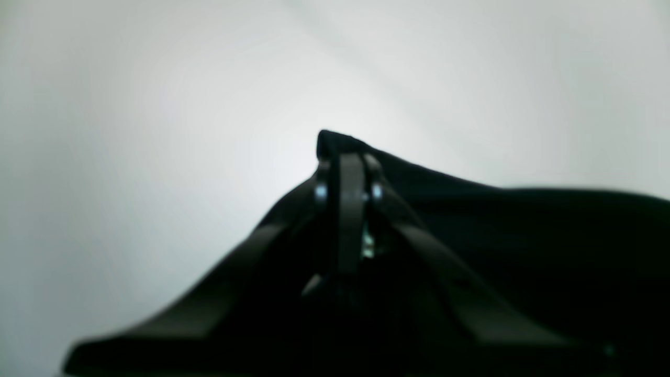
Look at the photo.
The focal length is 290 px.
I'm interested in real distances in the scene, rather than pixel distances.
### Distance of pixel (x=135, y=46) relative to pixel (x=103, y=279)?
165 millimetres

### What's the camera depth reading for pixel (x=103, y=279)?
167 millimetres

### distance from camera to pixel (x=100, y=166)?
185 millimetres

### Let me know whether pixel (x=135, y=46) is farther from the camera than 90 millimetres. Return a boolean.
True

### what depth is pixel (x=647, y=157) at
202 millimetres

### Camera distance of pixel (x=359, y=109)?
204 millimetres

### What is the distance between the camera and pixel (x=24, y=178)?
180 millimetres

